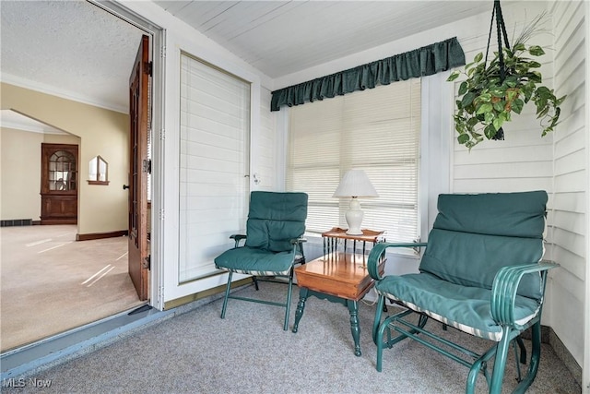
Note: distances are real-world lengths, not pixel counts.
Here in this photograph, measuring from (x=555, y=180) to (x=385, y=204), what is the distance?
1196 millimetres

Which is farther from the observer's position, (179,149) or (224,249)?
(224,249)

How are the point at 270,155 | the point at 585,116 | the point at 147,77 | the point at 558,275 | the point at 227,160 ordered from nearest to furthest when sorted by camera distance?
the point at 585,116 < the point at 558,275 < the point at 147,77 < the point at 227,160 < the point at 270,155

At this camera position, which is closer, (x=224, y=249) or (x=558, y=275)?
(x=558, y=275)

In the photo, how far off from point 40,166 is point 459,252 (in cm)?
927

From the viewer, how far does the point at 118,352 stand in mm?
1670

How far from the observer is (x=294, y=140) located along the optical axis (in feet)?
10.4

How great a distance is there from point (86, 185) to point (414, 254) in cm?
573

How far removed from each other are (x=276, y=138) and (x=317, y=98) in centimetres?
73

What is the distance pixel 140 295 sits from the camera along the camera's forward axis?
2.23 metres

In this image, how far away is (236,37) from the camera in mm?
2488

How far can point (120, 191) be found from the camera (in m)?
5.43

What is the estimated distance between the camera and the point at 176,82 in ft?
7.26

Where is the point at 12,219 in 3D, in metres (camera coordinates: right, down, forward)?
(-7.03, 0.55, 6.45)

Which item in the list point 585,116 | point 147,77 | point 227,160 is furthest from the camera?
point 227,160

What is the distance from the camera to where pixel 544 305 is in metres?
1.86

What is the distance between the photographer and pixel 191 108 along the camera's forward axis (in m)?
2.39

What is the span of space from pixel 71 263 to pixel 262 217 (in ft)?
9.17

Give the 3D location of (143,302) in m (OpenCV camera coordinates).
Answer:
(-1.29, 0.89, 2.21)

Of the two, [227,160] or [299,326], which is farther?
[227,160]

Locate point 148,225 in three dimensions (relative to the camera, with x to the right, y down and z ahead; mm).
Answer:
(-1449, 283, 2568)

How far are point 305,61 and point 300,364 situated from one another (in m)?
2.86

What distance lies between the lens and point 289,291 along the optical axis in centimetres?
204
